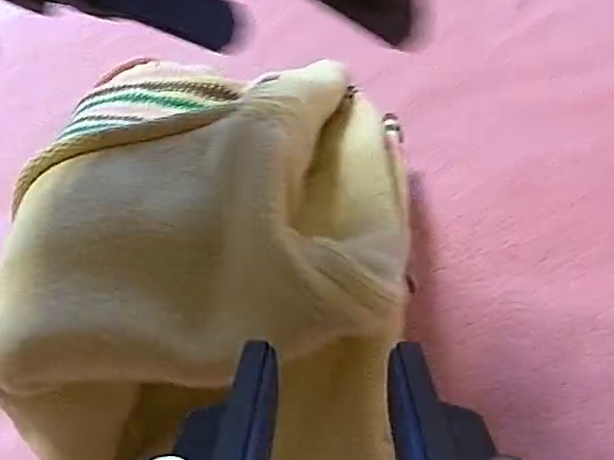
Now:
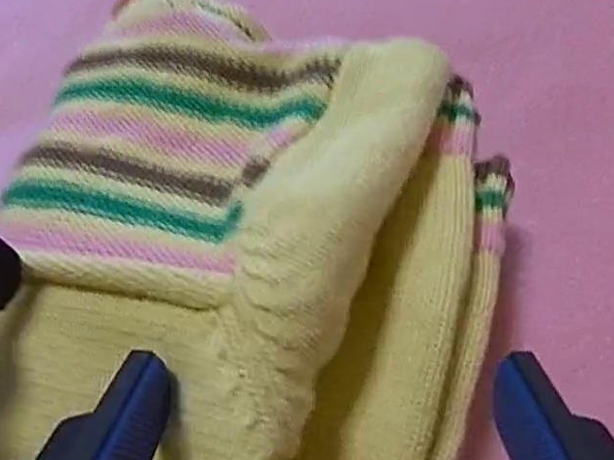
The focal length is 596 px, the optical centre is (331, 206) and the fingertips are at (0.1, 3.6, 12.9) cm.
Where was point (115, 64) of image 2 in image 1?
[125, 89]
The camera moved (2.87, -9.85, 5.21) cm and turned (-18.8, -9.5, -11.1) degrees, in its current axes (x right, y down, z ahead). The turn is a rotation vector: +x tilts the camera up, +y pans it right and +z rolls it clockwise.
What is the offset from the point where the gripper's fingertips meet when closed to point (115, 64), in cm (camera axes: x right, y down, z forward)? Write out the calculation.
Match in image 1: (125, 89)
Lens distortion: large, but it has little effect on this depth
With the camera's turn undone = (125, 89) rotated by (18.8, 9.5, 11.1) degrees = (259, -159)
Disparity in y = -159 - 64 = -223 px
Pixels from centre = -159 - 206 = -365 px
Depth = (focal length · move down - pixels from centre · move ahead) / disparity = (596 · (-9.85) - (-365) · 5.21) / (-223) = (-5870.6 - (-1901.65)) / (-223) = -3968.95 / (-223) = 17.8 cm
Right of the camera ≈ -6.9 cm
Down from the camera ≈ -4.6 cm
Offset = (right, down, depth) - fingertips = (-6.9, -4.6, 17.8) - (0.1, 3.6, 12.9) = (-7.0, -8.2, 4.9) cm
Is that point where the fingertips would close? no
